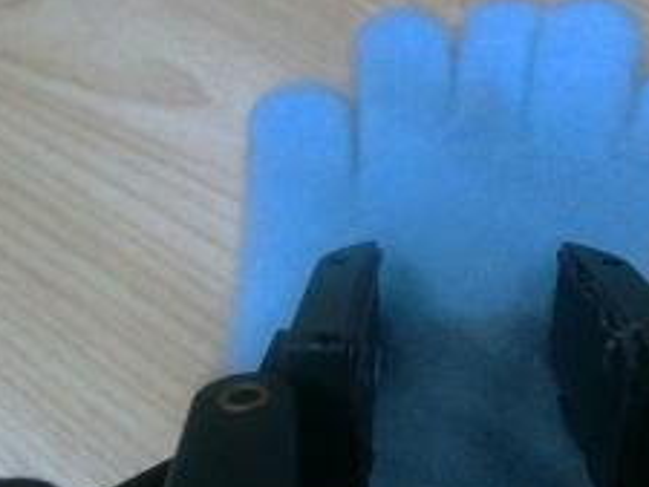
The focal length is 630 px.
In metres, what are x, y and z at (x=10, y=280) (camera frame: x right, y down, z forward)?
(-0.058, 0.007, 0.125)

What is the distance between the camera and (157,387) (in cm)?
11.3

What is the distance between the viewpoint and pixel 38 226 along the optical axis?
129mm

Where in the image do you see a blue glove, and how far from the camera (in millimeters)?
(474, 154), 101 millimeters

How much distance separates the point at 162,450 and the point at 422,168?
2.53 inches

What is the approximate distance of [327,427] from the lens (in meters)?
0.073

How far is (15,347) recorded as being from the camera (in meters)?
0.119

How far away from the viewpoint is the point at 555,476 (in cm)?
8.3

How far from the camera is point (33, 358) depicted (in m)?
0.118

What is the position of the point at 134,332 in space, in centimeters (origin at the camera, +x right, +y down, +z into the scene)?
(-3.4, 1.6, 11.8)

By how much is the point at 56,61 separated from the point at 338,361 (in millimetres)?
108

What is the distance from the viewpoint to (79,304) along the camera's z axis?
12.1cm

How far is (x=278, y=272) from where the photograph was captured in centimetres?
11.2

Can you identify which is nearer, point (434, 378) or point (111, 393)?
point (434, 378)

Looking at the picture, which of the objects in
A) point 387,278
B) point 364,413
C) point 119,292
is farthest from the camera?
point 119,292

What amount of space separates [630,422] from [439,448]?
2.9 cm

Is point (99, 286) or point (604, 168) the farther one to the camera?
point (99, 286)

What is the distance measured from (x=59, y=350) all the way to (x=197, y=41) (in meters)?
0.071
